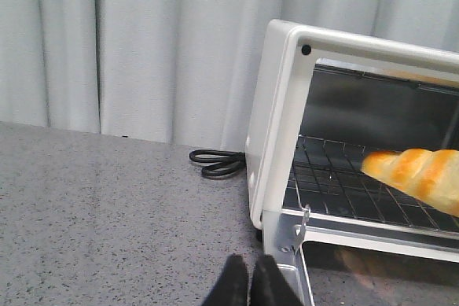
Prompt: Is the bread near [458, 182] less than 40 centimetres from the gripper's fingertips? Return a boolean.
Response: true

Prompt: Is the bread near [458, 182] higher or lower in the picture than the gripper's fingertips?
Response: higher

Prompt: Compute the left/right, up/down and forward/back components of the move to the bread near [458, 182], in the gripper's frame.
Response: right by 17.5 centimetres, then down by 5.0 centimetres, then forward by 20.3 centimetres

